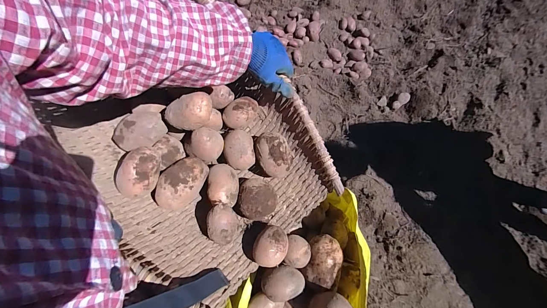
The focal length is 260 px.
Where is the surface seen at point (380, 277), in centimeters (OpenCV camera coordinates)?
(48.7, 56.5, 116.8)

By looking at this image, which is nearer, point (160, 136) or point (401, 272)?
point (160, 136)

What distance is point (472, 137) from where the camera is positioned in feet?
4.79

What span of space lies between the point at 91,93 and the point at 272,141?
0.964 ft

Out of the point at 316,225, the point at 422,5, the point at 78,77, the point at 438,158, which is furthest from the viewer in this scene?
the point at 422,5

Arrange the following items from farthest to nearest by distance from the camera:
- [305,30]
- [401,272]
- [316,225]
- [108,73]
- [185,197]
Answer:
1. [305,30]
2. [401,272]
3. [316,225]
4. [185,197]
5. [108,73]

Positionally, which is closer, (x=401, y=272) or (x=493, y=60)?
(x=401, y=272)

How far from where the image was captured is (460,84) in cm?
165.6

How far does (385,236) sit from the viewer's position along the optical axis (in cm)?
125.1

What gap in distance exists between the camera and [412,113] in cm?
151.9

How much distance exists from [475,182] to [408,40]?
1.07 meters

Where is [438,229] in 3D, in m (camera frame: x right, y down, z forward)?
(0.819, 0.374, 1.273)

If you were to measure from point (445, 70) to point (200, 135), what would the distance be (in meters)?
1.82

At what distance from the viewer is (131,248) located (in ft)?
1.28

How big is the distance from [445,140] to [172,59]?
1.52m

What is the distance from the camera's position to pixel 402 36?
1839 mm

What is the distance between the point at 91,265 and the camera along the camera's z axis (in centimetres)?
17.9

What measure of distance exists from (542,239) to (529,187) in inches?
11.75

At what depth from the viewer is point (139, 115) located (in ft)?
1.61

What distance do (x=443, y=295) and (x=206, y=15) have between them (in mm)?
1460

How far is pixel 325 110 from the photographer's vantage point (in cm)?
151.6

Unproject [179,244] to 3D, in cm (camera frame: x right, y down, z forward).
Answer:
(-16.7, 16.0, 45.5)

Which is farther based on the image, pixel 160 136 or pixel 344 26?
pixel 344 26
